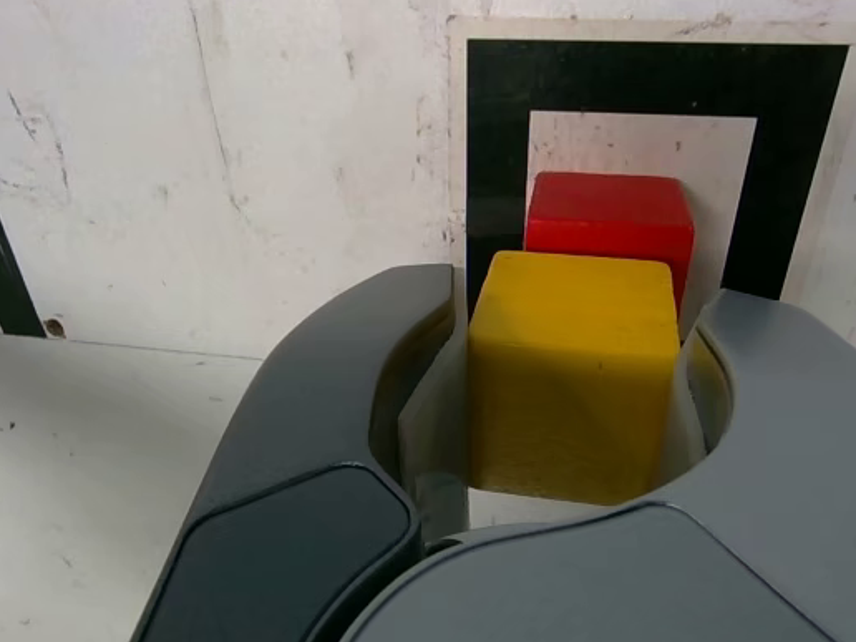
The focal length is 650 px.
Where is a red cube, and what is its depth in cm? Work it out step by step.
Pixel: (619, 216)
Edges: (530, 209), (690, 247)
Size in the image = sqrt((690 - 530)^2 + (247 - 209)^2) = 164 px
True size ≈ 4.0 cm
Depth = focal length * true size / size in the image = 650 * 4.0 / 164 = 15.9 cm
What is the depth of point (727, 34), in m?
0.165
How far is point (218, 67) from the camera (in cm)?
19.1
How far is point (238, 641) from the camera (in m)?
0.060
